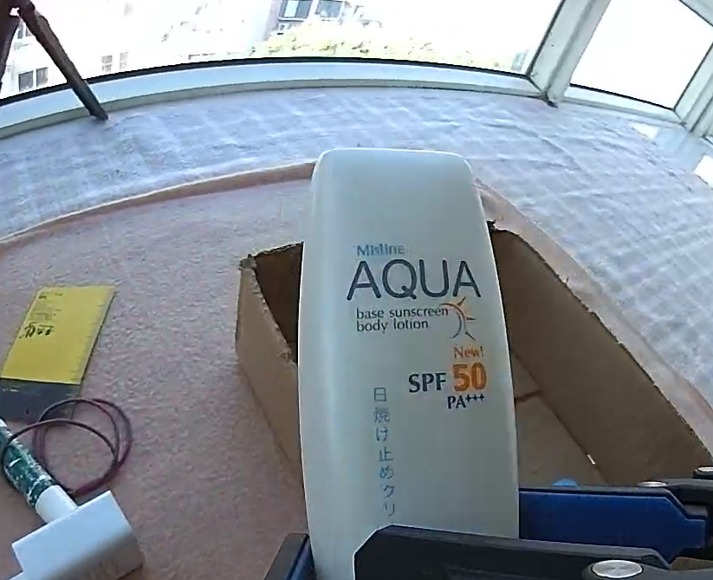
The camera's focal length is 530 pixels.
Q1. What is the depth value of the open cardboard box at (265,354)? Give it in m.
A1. That's 0.23 meters.

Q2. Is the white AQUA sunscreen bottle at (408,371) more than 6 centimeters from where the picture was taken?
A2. Yes.

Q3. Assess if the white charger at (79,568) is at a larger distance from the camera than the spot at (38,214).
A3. No.

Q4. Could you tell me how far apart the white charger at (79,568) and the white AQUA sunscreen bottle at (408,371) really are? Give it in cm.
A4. 15 centimeters or so.

